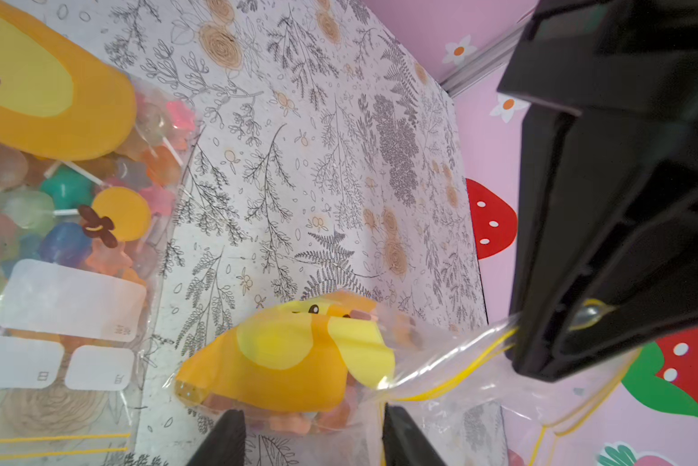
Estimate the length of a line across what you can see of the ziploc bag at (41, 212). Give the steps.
True span ≈ 20.0 cm
Endpoints: (41, 22), (41, 457)
Apparent span = 457 − 22 = 435 px
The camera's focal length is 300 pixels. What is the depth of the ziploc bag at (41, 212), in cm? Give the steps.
Distance from the camera = focal length × true span ÷ apparent span = 300 × 20.0 ÷ 435 = 13.8 cm
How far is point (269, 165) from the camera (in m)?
0.267
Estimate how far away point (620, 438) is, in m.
0.384
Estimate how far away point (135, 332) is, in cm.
16.6
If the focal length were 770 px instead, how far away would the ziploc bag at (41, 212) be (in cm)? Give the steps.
Distance from the camera = focal length × true span ÷ apparent span = 770 × 20.0 ÷ 435 = 35.4 cm
